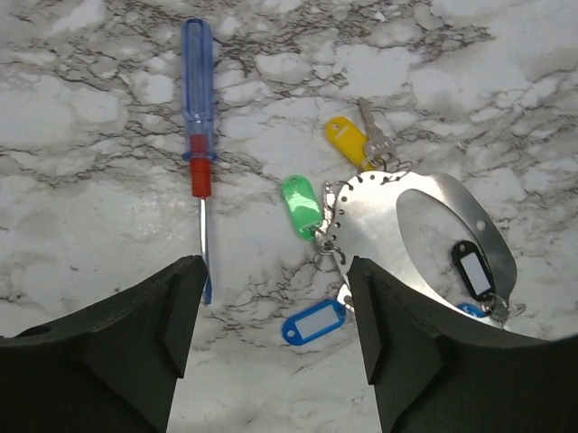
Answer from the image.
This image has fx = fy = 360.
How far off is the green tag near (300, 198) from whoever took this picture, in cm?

The green tag near (300, 198) sits about 25.6 cm away.

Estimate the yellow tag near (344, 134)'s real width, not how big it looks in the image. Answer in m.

Probably around 0.021 m.

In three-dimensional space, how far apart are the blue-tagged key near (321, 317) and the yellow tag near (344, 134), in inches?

Around 5.3 in, point to point.

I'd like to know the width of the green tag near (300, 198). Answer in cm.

The green tag near (300, 198): about 2.1 cm.

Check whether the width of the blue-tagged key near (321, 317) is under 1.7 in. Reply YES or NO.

YES

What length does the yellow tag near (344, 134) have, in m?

I'd say 0.037 m.

